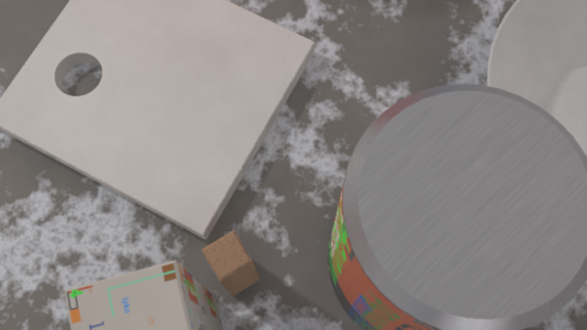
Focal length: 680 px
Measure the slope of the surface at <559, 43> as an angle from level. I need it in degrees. approx. 46°
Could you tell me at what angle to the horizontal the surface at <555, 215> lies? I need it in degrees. approx. 0°
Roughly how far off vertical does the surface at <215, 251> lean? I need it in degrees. approx. 90°
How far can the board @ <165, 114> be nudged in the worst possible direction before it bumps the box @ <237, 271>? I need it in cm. approx. 1.4 centimetres
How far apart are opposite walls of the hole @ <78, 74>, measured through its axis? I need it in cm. approx. 2.2 centimetres
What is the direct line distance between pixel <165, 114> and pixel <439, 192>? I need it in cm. approx. 15.4 centimetres
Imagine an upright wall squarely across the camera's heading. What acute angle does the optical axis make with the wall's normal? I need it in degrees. approx. 73°
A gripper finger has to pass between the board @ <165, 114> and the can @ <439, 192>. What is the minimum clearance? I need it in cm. approx. 4.7 centimetres
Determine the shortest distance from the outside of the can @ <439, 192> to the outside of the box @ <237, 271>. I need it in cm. approx. 3.0 centimetres
